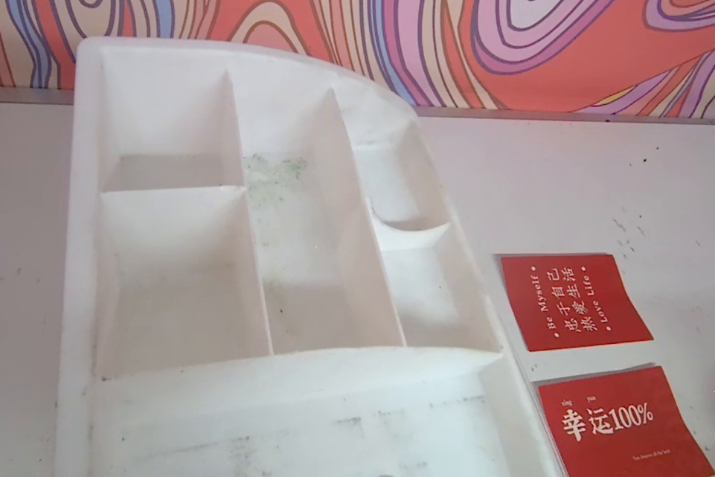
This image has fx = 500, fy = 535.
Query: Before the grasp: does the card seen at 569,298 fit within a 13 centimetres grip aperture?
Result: yes
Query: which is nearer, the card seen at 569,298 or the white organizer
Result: white organizer
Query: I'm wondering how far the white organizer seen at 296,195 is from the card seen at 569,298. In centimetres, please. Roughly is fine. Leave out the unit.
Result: 40
